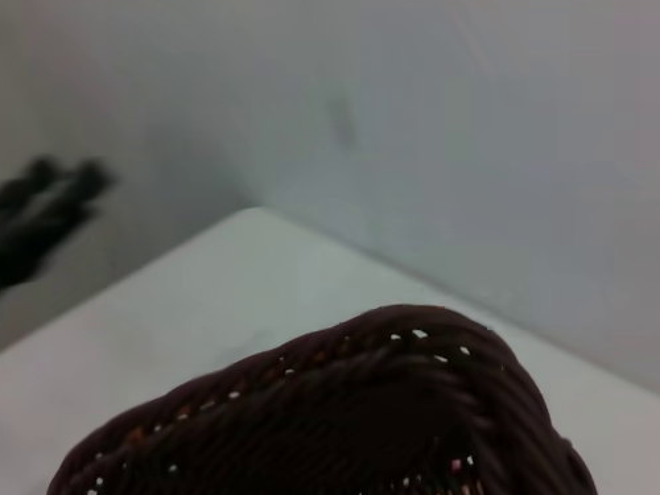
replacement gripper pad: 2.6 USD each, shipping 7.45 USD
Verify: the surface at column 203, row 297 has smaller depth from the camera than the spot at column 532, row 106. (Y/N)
N
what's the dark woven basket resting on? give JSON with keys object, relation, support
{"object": "dark woven basket", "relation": "on", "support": "white surface"}
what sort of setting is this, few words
pale surface against plain grey-white walls
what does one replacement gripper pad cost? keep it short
2.6 USD
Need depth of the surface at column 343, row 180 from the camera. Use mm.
approximately 685 mm
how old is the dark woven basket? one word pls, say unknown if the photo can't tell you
Unknown
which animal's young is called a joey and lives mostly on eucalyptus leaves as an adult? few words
the koala
